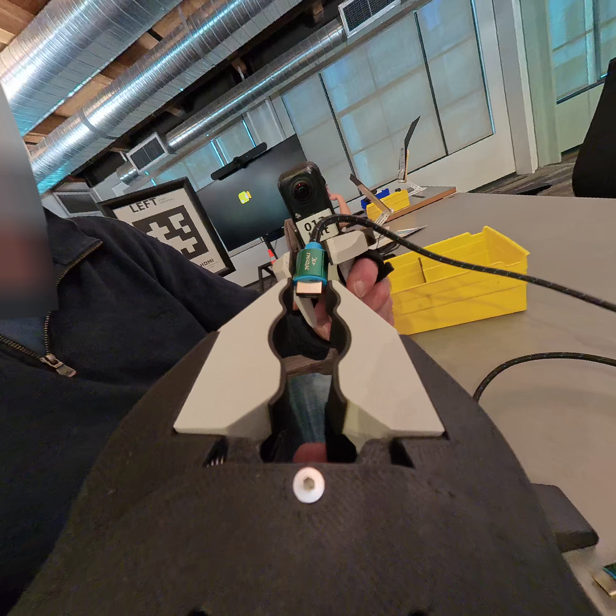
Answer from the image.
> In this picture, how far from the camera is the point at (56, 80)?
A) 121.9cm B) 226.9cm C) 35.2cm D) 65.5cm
B)
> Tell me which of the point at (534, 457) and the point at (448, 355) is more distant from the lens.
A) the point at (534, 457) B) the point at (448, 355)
B)
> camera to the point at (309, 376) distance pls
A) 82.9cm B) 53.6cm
B)
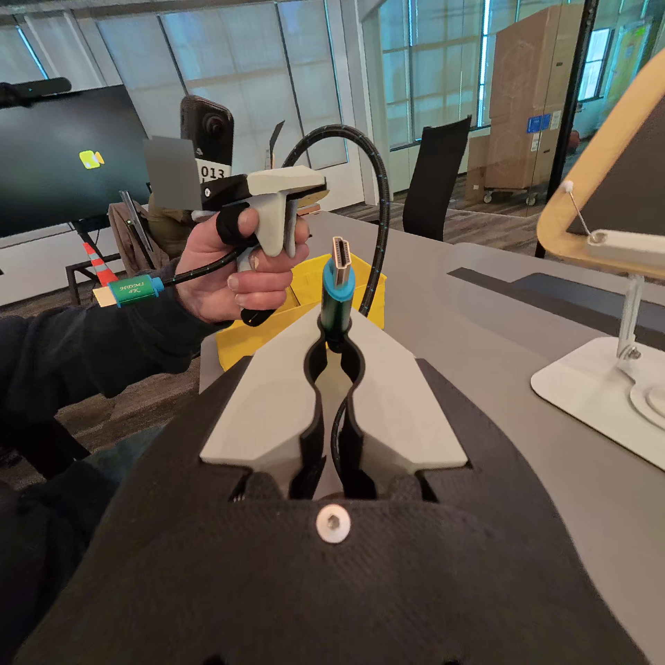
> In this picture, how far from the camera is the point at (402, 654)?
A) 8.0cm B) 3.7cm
B)
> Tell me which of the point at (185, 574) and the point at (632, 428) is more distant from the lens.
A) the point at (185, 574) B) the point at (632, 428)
B)
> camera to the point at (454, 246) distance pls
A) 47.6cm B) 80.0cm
B)
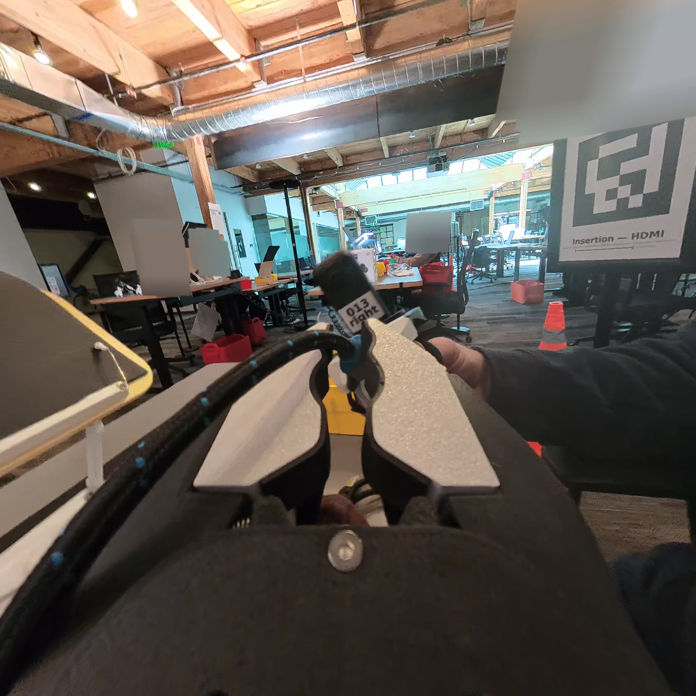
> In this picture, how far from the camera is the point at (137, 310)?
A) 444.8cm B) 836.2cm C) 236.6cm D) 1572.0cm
C)
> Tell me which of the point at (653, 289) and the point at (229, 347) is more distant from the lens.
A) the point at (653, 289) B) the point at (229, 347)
B)
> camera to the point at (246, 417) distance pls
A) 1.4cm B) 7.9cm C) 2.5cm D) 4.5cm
B)
